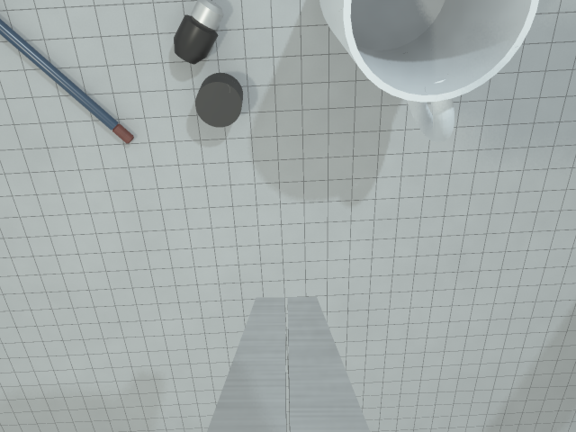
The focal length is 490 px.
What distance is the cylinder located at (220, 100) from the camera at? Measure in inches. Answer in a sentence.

It's 11.5 in away.

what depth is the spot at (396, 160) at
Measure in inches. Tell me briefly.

About 13.5 in.

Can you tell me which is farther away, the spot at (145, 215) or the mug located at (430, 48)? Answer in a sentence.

It would be the spot at (145, 215).

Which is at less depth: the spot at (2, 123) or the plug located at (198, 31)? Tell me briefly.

The plug located at (198, 31), it seems.

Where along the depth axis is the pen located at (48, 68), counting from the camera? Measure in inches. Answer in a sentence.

Its depth is about 11.6 in.

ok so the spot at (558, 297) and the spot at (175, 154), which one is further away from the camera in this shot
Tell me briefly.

Looks like the spot at (558, 297).

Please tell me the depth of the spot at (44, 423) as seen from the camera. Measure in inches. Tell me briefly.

About 18.2 in from the camera.

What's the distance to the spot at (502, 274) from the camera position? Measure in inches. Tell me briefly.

Looks like 15.6 in.

